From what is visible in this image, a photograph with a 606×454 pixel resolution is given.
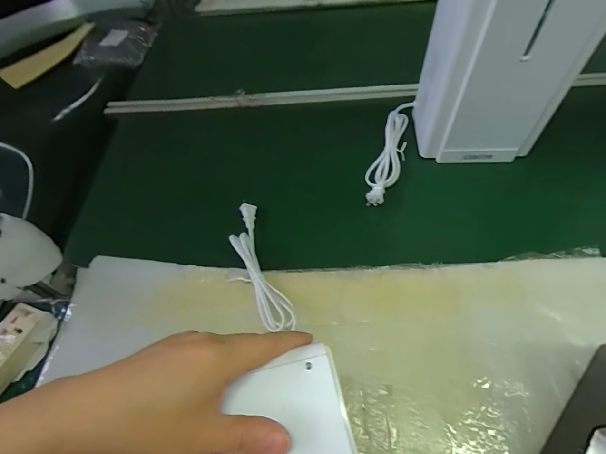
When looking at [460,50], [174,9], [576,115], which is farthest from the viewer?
[174,9]

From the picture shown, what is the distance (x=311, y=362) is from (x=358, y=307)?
235mm

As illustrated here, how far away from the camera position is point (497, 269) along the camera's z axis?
0.498 m

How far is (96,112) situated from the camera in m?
0.779

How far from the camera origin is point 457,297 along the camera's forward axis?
0.475 m

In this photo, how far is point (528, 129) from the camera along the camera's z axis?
57.3 centimetres

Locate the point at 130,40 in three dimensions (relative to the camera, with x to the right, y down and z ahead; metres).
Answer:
(-0.447, -0.482, 0.908)

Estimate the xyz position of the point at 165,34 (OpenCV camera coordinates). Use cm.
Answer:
(-36.7, -51.3, 93.8)

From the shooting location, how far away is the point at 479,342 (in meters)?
0.447

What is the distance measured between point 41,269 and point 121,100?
0.517 m

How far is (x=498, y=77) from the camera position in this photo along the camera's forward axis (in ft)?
1.647

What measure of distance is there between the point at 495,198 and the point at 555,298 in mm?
349

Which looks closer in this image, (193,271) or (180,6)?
(193,271)

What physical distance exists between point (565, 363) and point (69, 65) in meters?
1.130

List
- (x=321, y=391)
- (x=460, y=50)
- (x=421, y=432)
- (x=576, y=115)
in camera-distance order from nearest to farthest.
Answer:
(x=321, y=391)
(x=421, y=432)
(x=460, y=50)
(x=576, y=115)

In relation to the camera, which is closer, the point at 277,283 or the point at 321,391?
the point at 321,391

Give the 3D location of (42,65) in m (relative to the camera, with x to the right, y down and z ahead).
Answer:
(-0.637, -0.396, 0.860)

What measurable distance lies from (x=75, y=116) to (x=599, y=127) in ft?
3.403

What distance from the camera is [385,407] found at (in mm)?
412

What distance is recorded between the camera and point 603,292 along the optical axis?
473 millimetres

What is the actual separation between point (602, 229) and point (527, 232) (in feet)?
0.445

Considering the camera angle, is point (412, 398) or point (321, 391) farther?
point (412, 398)

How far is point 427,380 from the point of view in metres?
0.427
